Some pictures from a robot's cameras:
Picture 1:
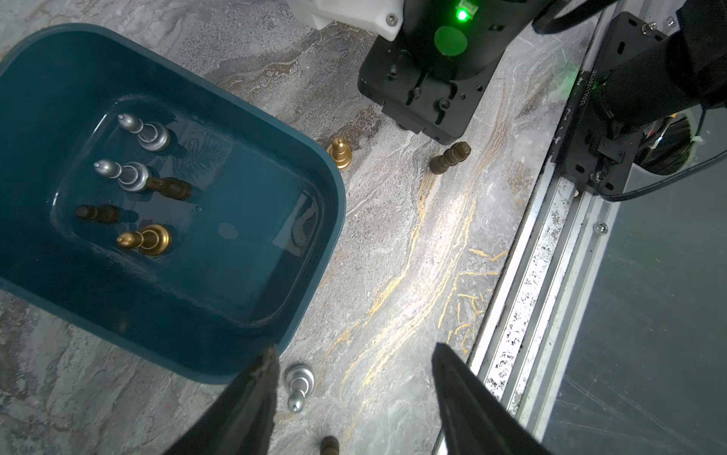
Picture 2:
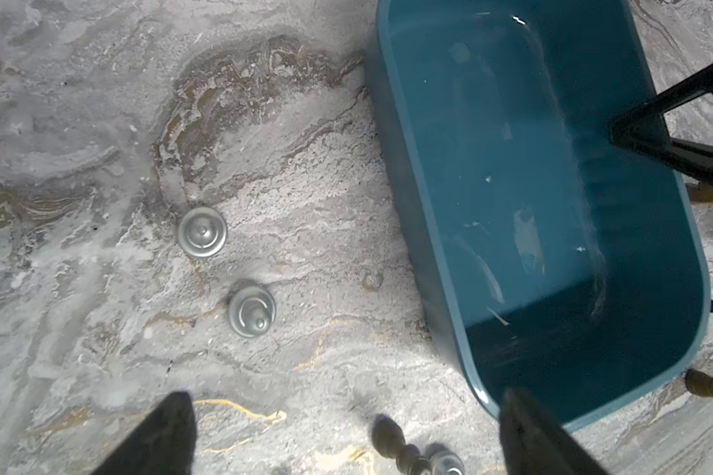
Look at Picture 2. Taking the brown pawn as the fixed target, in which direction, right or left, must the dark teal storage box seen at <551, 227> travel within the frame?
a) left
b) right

a

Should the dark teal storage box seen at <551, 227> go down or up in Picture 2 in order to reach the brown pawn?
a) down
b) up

a

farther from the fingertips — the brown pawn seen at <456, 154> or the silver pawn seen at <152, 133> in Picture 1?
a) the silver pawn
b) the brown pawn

a

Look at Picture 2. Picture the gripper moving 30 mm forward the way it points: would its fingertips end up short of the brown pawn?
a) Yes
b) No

a

